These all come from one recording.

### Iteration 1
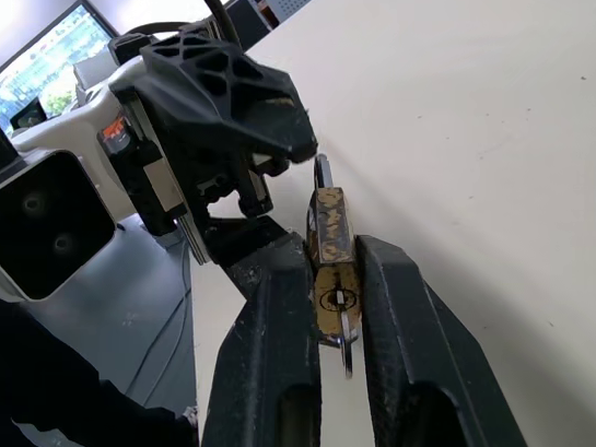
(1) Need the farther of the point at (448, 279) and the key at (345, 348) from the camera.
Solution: The point at (448, 279).

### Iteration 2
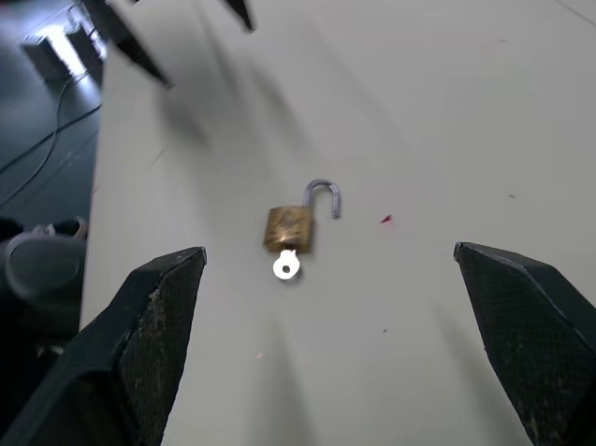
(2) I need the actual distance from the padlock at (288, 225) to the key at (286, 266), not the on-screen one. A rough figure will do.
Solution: 2cm.
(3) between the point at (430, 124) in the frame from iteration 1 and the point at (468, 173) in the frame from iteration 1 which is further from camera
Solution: The point at (430, 124) in the frame from iteration 1.
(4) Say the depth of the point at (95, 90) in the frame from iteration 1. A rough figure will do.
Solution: 19cm.
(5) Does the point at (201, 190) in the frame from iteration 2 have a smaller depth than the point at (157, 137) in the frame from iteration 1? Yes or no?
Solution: No.
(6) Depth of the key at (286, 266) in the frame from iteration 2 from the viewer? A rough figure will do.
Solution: 19cm.
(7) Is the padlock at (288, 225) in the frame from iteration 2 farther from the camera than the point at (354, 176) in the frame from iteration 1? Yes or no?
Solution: No.
